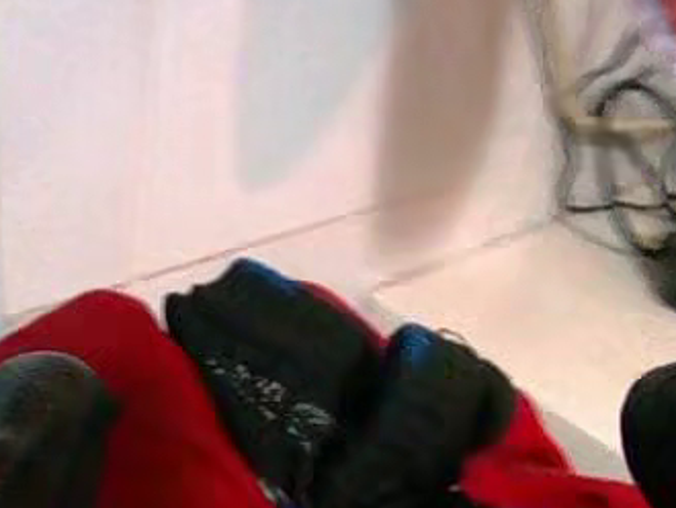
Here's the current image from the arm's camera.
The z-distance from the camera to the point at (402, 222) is 468 millimeters.
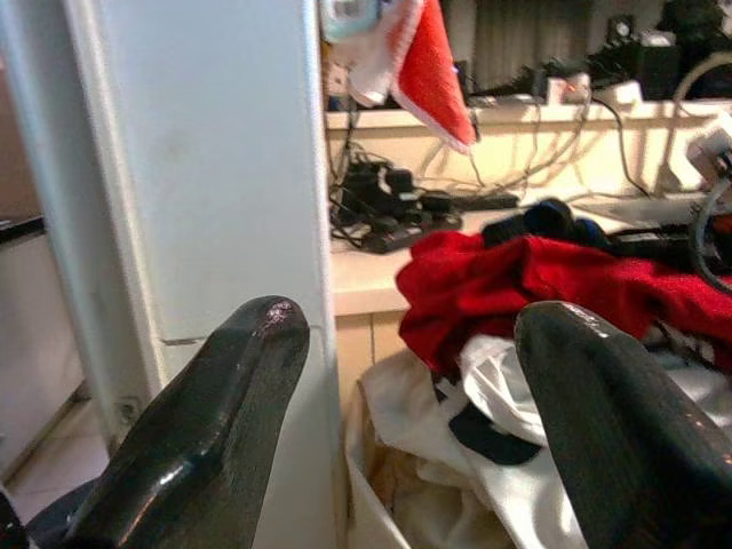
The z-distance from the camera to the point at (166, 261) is 333 millimeters.
